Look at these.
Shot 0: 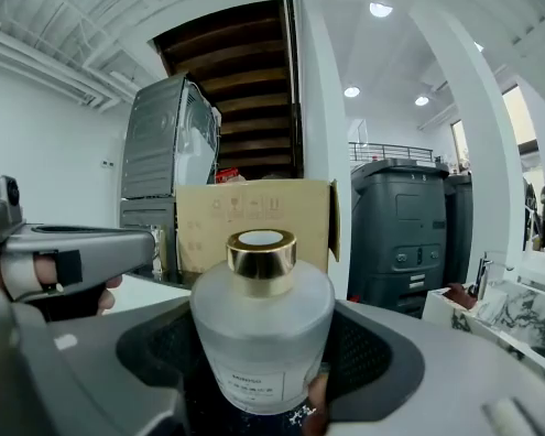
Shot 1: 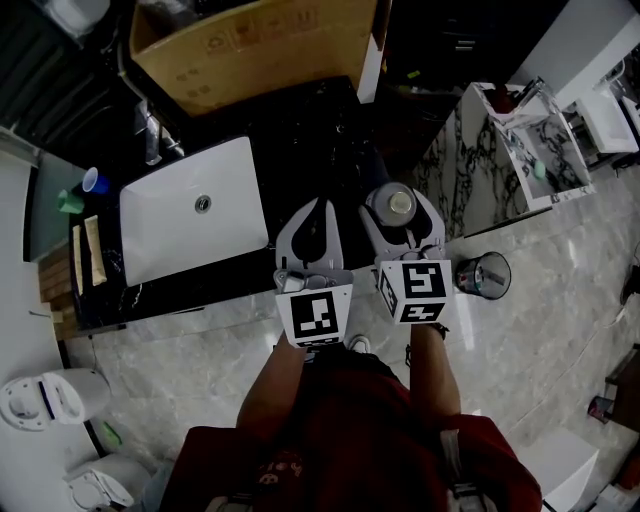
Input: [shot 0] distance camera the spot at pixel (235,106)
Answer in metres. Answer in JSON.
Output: {"estimate_m": 1.64}
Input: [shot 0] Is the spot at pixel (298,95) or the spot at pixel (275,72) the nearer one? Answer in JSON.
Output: {"estimate": "spot at pixel (275,72)"}
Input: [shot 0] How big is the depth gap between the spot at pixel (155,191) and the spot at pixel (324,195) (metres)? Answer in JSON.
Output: {"estimate_m": 0.35}
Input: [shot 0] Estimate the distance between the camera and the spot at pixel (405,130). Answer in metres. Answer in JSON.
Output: {"estimate_m": 4.79}
